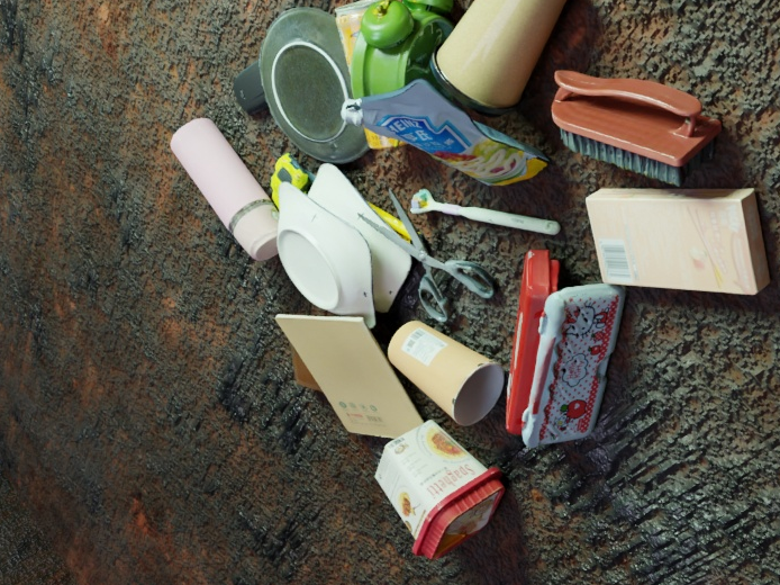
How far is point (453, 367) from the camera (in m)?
1.114
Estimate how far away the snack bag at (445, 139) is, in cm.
92.4
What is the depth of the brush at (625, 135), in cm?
85.1
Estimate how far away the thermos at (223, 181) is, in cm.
131.4
